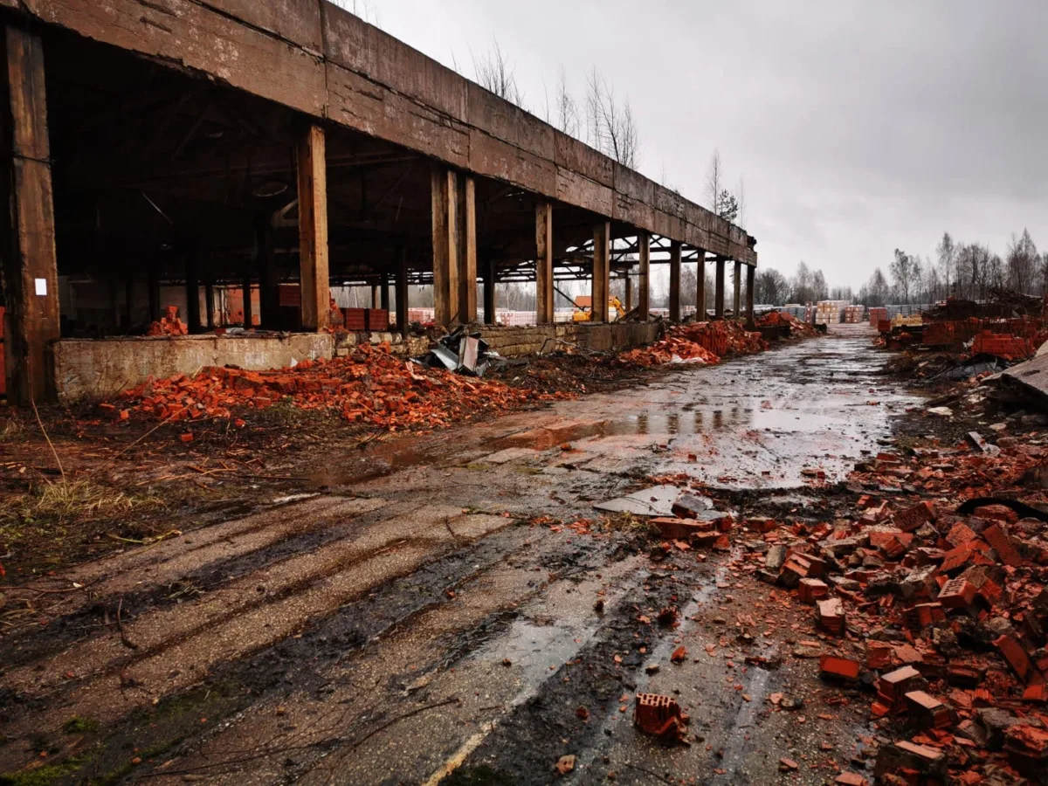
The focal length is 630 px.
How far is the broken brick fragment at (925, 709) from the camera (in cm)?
196.0
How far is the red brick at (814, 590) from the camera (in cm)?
290.2
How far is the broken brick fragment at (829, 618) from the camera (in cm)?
261.1
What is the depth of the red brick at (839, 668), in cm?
225.4
